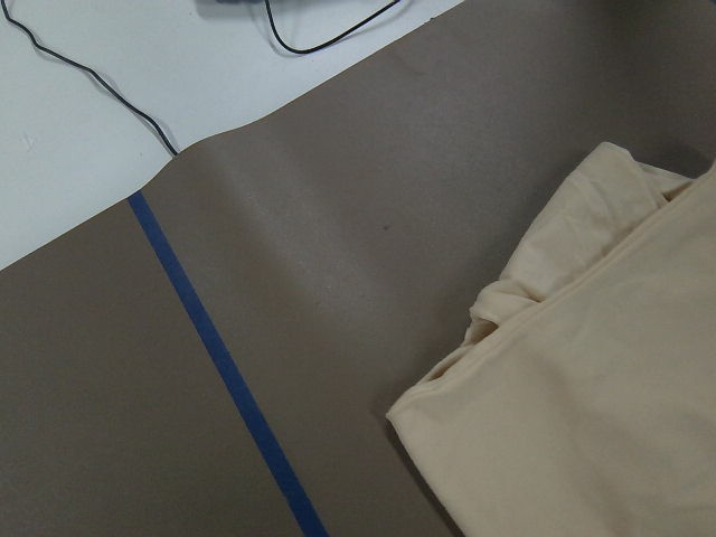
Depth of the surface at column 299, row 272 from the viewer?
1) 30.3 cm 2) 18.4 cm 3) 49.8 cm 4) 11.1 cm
1) 30.3 cm
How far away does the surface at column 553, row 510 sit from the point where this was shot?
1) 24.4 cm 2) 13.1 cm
1) 24.4 cm
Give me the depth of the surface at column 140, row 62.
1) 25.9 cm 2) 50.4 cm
2) 50.4 cm
